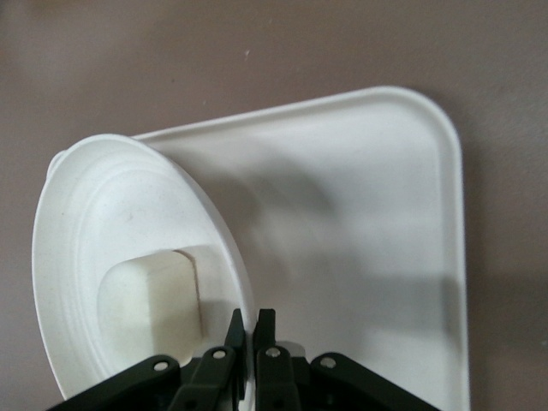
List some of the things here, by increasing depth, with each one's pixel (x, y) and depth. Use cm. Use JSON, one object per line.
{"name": "white block", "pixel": [148, 306], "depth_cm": 15.2}
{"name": "white rectangular tray", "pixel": [343, 213], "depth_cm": 17.2}

